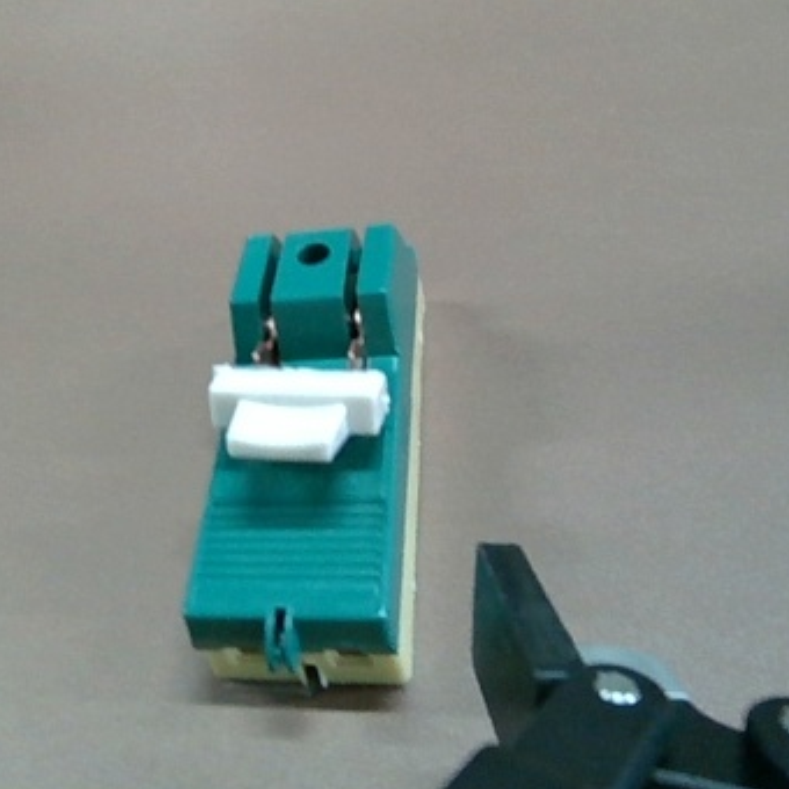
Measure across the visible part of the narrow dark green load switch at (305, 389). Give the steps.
Real size ≈ 10.7 cm
Endpoints: (296, 678), (311, 233)
Apparent size = √((311 − 296)² + (678 − 233)²) = 445 px
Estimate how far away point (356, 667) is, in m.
0.185
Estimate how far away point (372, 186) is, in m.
0.328
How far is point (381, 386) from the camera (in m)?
0.194
